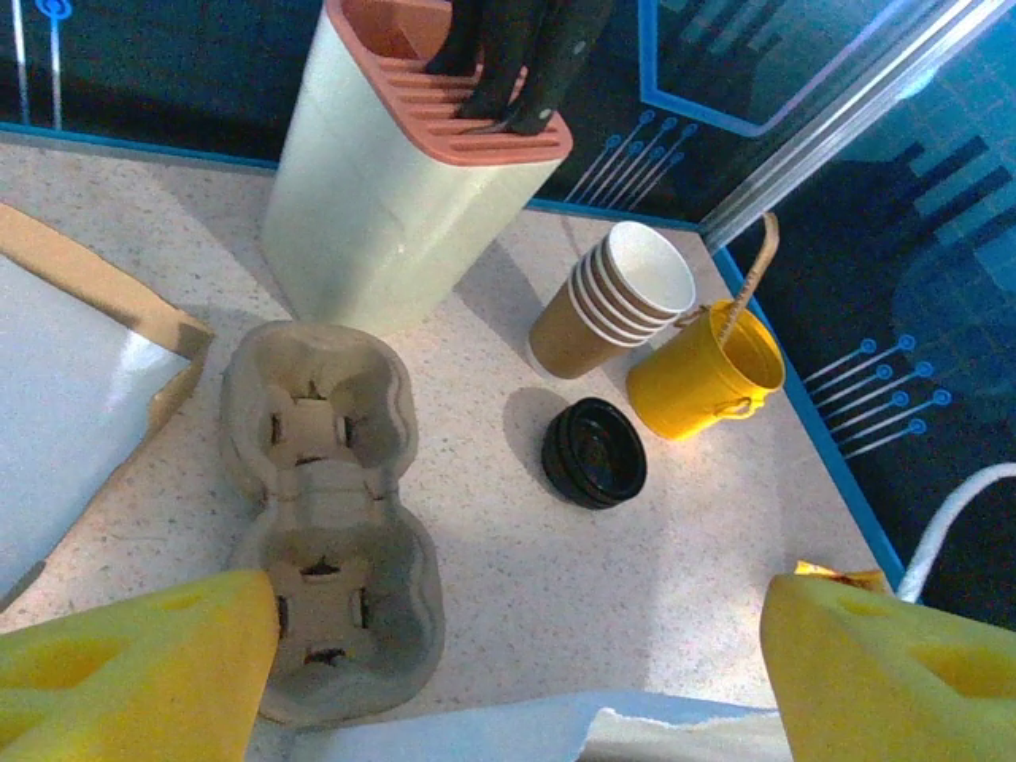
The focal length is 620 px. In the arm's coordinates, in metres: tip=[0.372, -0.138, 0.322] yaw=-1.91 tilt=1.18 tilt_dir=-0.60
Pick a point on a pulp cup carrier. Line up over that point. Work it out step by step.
Pulp cup carrier: at (326, 508)
Where the gripper would land: (197, 758)
Error right in the picture ≈ 0.021 m
Error up in the picture ≈ 0.108 m
Picture right, in the arm's axes = (cos(yaw), sin(yaw)) = (cos(-1.91), sin(-1.91)) = (-0.333, -0.943)
Picture up, in the arm's axes = (-sin(yaw), cos(yaw)) = (0.943, -0.333)
Move = error right × picture right + error up × picture up = 0.021 × (-0.333, -0.943) + 0.108 × (0.943, -0.333) = (0.095, -0.056) m
Target = tip + move = (0.372, -0.138) + (0.095, -0.056) = (0.467, -0.194) m
Length of the move = √(0.095² + (-0.056)²) = 0.110 m
Lined up before the move (within 0.02 m)? 0.110 ≥ 0.02, so no
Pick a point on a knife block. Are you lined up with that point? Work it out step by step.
Knife block: at (396, 173)
Where the gripper would land: (197, 758)
Error right in the picture ≈ 0.000 m
Error up in the picture ≈ 0.261 m
Picture right, in the arm's axes = (cos(yaw), sin(yaw)) = (cos(-1.91), sin(-1.91)) = (-0.333, -0.943)
Picture up, in the arm's axes = (-sin(yaw), cos(yaw)) = (0.943, -0.333)
Move = error right × picture right + error up × picture up = 0.000 × (-0.333, -0.943) + 0.261 × (0.943, -0.333) = (0.246, -0.087) m
Target = tip + move = (0.372, -0.138) + (0.246, -0.087) = (0.618, -0.225) m
Length of the move = √(0.246² + (-0.087)²) = 0.261 m
Lined up (within 0.02 m)? 0.261 ≥ 0.02, so no
